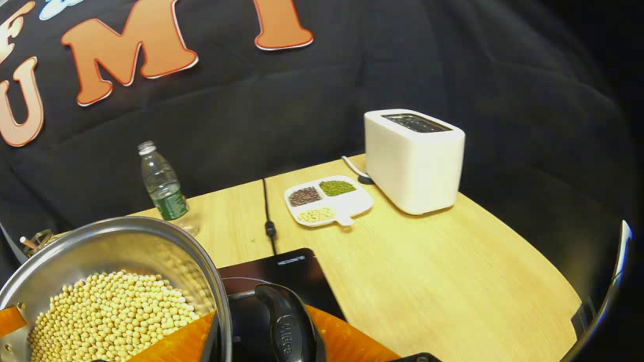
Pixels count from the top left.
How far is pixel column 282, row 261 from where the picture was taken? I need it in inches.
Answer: 12.1 in
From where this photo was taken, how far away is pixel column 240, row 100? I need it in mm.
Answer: 630 mm
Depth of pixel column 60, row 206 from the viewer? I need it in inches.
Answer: 19.8 in
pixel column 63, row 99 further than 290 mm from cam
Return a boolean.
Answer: True
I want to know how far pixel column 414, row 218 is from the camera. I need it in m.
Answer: 0.422 m
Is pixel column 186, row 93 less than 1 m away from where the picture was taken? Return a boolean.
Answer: True
